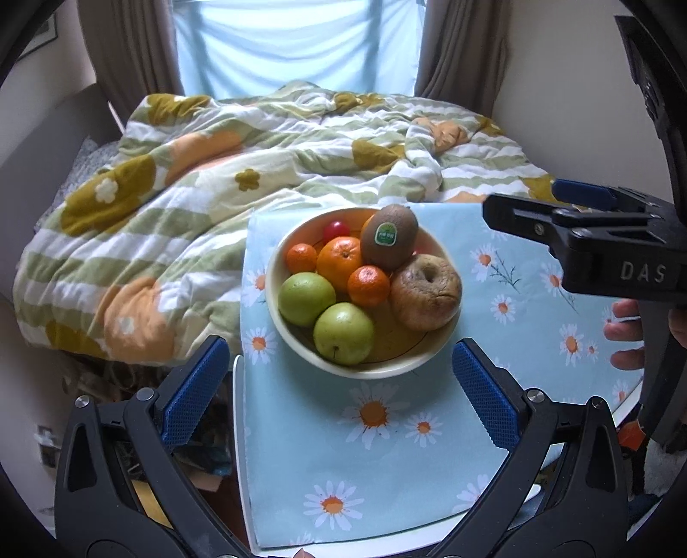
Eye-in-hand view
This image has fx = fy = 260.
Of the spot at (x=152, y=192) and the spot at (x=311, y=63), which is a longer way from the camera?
spot at (x=311, y=63)
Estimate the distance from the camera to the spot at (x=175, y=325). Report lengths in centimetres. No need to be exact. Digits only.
45
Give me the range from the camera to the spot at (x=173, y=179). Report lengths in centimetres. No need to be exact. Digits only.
62
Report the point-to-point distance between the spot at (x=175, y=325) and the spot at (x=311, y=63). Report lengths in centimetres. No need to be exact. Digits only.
137
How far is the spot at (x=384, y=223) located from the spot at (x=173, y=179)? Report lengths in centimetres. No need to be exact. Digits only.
68
